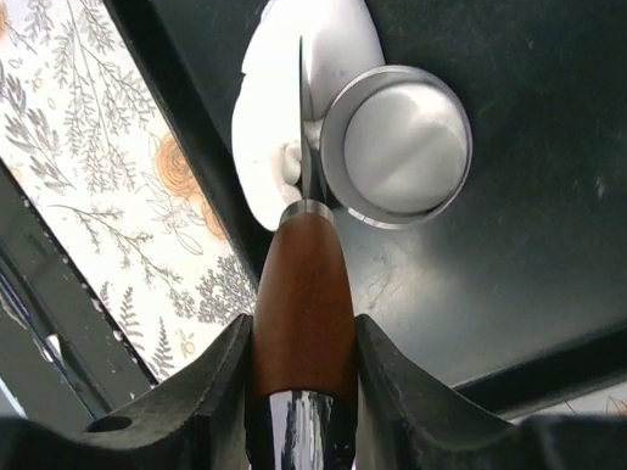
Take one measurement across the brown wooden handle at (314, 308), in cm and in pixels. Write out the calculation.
Real span ≈ 2.5 cm
Opposite edges: (256, 306), (352, 310)
Apparent span = sqrt((352 - 256)^2 + (310 - 306)^2) = 96 px
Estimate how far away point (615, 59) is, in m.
0.229
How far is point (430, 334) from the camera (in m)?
0.281
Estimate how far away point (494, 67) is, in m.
0.246
